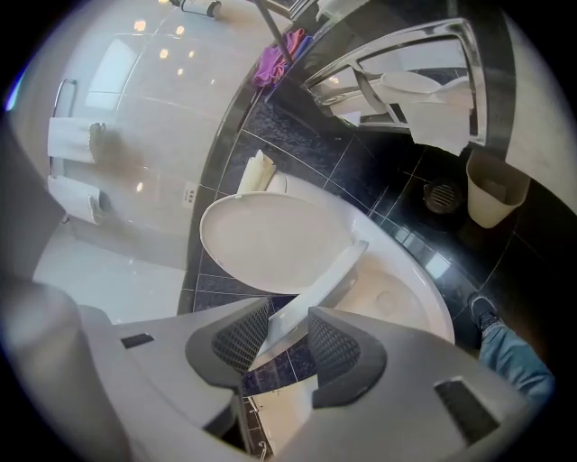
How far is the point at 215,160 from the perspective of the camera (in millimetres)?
395

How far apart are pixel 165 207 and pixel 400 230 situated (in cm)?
110.6

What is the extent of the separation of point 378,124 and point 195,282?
887mm

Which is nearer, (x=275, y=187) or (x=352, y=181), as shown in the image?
(x=275, y=187)

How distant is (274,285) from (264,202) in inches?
11.92

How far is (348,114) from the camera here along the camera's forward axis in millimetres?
204

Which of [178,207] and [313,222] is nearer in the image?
[313,222]

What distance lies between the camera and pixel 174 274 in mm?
545

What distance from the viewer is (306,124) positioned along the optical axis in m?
0.416

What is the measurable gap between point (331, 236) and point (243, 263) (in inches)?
11.29

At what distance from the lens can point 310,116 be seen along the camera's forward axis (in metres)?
0.344

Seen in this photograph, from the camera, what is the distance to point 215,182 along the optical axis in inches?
17.29

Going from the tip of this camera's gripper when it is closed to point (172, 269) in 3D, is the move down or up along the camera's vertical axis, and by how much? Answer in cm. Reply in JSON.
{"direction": "down", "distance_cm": 12.1}

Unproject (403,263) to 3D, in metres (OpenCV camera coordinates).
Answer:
(0.303, 0.074, 0.296)

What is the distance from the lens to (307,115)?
341 millimetres

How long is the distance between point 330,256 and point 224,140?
52.6 centimetres

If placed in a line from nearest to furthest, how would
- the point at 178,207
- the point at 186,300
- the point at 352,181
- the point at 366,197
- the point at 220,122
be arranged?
1. the point at 220,122
2. the point at 178,207
3. the point at 186,300
4. the point at 352,181
5. the point at 366,197

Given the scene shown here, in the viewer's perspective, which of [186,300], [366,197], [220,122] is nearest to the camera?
[220,122]

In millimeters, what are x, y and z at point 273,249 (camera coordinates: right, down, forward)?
(-48, 44, 408)

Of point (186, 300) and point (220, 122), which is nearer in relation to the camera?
point (220, 122)

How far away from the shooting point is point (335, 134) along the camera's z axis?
468 millimetres

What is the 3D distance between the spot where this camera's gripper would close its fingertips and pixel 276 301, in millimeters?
737

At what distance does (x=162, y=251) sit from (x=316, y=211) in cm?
69.7

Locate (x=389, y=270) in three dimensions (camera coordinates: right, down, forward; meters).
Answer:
(0.280, 0.098, 0.323)

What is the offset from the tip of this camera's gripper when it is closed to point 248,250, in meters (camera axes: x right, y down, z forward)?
(-0.116, -0.007, 0.292)

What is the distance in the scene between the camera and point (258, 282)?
0.459m

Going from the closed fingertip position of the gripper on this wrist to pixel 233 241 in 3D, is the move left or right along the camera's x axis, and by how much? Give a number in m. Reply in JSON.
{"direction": "left", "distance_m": 0.156}
